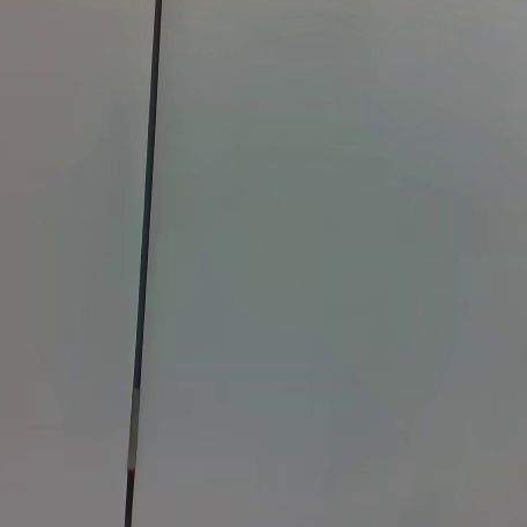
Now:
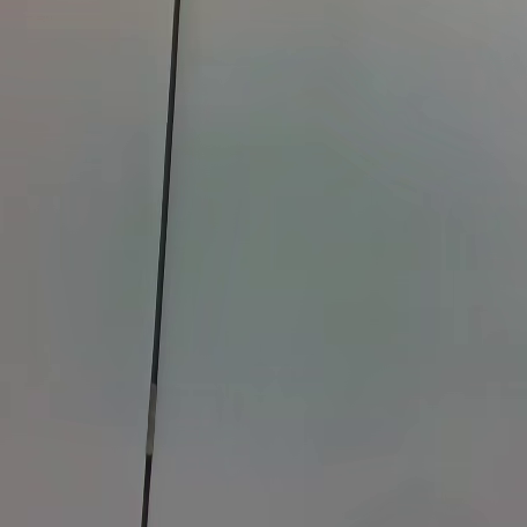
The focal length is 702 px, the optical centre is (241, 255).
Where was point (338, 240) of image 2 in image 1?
[342, 227]
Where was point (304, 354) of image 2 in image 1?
[305, 354]
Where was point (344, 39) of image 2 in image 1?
[348, 1]
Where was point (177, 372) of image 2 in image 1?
[162, 376]
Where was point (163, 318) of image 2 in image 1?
[146, 315]
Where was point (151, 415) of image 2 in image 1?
[134, 424]
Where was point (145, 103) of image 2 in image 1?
[124, 72]
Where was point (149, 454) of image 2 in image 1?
[131, 469]
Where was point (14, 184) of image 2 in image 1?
out of view
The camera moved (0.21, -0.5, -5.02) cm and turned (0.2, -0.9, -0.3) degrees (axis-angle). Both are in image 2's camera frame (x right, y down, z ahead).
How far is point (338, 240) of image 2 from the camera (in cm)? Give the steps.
Same point in image 1: (342, 227)
Lens distortion: small
Without the rotation = (342, 227) rotated by (-0.2, 0.9, 0.3) degrees = (353, 230)
Shift in x = 353 - 338 = 15 px
Pixels from centre = 353 - 241 = 112 px
Depth = (focal length * move right - pixels from centre * move ahead) / shift = (702 * 0.21 - 112 * (-5.02)) / 15 = (147.42 - (-562.24)) / 15 = 709.66 / 15 = 47.3 cm
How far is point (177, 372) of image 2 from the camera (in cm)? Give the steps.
Same point in image 1: (162, 376)
Lens distortion: small
Without the rotation = (162, 376) rotated by (-0.2, 0.9, 0.3) degrees = (172, 378)
Shift in y = 378 - 372 = 6 px, too small to triangulate
Depth: about 45.3 cm
